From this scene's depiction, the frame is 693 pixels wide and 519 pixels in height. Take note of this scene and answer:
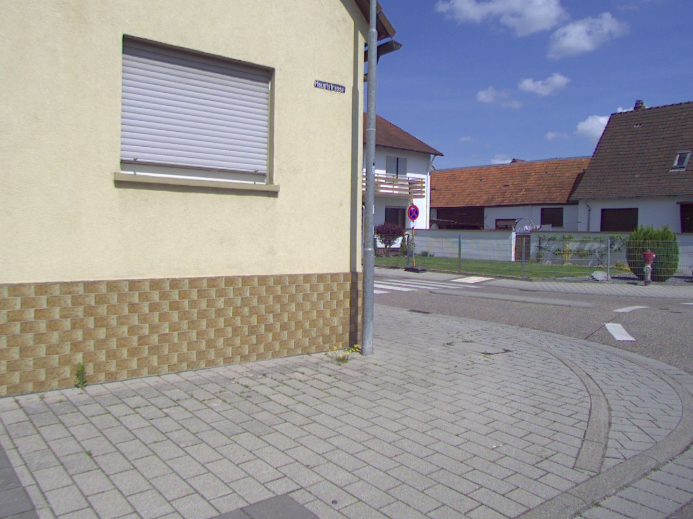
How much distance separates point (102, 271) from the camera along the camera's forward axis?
495cm

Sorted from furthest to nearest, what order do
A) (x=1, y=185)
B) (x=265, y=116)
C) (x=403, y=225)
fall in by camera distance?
(x=403, y=225) > (x=265, y=116) > (x=1, y=185)

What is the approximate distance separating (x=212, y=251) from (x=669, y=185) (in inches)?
1047

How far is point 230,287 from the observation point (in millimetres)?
5745

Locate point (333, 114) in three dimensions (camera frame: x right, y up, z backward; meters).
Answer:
(-0.16, 1.70, -6.60)

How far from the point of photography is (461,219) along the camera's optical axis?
39.2 metres

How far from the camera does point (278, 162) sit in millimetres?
6123

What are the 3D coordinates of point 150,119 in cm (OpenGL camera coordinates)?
(-195, 134, -526)

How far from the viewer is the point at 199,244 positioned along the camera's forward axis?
18.2 ft

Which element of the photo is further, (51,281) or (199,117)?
(199,117)

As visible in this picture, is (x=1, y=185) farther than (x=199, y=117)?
No

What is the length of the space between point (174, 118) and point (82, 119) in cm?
92

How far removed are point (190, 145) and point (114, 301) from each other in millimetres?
1699

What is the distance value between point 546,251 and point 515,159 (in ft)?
55.5

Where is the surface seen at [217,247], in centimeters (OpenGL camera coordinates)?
(-137, 12, -570)

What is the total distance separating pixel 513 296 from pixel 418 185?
19.4 m

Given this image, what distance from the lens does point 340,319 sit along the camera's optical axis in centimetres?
673

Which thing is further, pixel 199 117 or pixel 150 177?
pixel 199 117

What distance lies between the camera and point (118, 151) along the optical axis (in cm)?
497

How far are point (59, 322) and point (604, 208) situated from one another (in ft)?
95.0

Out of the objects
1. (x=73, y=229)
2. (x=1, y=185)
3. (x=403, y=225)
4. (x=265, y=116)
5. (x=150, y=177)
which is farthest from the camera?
(x=403, y=225)

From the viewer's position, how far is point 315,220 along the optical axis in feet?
21.3

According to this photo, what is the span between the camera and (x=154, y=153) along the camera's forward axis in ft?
17.3
